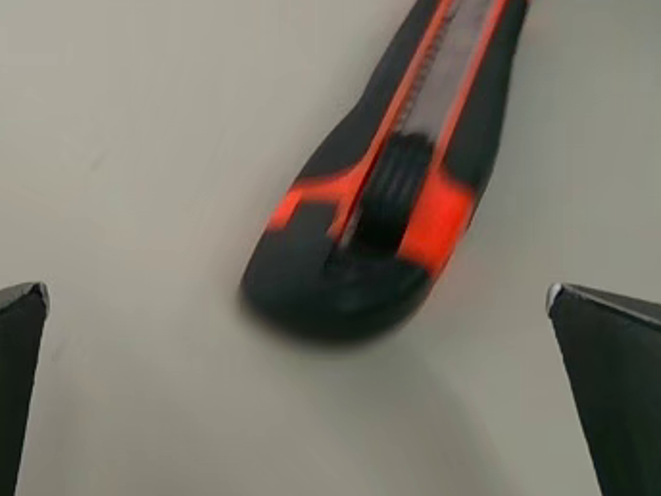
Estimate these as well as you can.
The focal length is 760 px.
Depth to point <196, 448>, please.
Approx. 130 mm.
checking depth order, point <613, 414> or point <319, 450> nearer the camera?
Point <613, 414>.
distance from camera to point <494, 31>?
Approx. 195 mm.
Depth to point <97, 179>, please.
Approx. 171 mm.
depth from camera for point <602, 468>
Approx. 91 mm.
